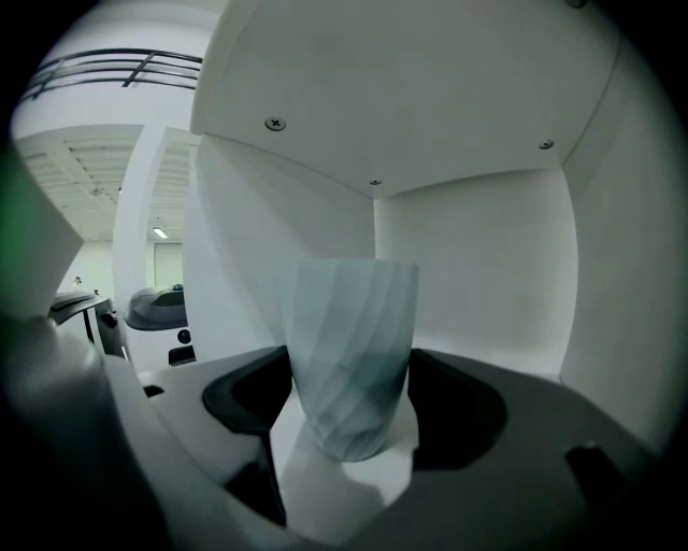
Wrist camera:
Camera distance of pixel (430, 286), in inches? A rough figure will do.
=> Around 7 in
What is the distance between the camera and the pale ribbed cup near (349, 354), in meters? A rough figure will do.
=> Around 0.06 m
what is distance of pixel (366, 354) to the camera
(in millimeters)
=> Around 62 mm
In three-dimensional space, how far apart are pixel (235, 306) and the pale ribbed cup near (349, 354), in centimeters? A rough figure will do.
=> Around 9 cm
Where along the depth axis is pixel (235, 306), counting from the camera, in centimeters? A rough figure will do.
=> Around 11 cm
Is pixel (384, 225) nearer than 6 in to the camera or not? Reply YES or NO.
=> NO
